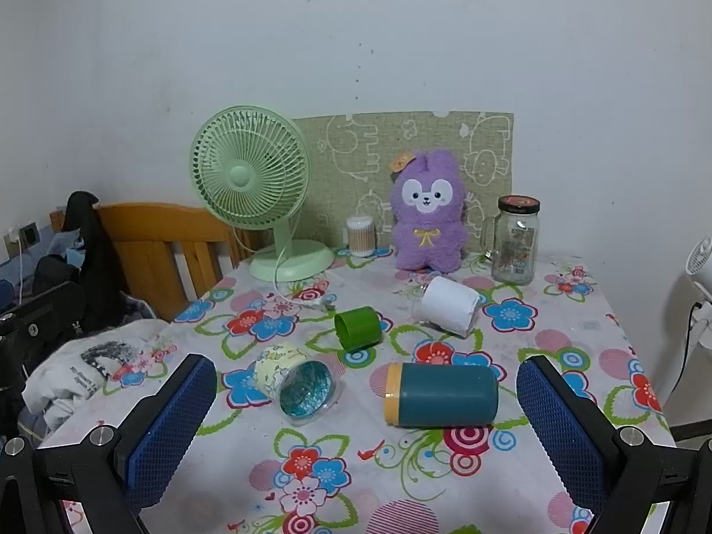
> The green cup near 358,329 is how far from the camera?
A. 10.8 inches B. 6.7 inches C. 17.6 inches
C. 17.6 inches
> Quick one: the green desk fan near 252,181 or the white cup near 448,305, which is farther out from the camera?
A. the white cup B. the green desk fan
B. the green desk fan
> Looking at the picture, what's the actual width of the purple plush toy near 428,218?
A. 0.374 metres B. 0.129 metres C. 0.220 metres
B. 0.129 metres
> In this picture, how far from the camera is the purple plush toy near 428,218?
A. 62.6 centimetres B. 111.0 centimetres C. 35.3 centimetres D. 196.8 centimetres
A. 62.6 centimetres
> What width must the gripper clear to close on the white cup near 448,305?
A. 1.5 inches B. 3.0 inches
B. 3.0 inches
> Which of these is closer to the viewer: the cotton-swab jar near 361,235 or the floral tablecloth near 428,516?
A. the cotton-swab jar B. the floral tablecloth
B. the floral tablecloth
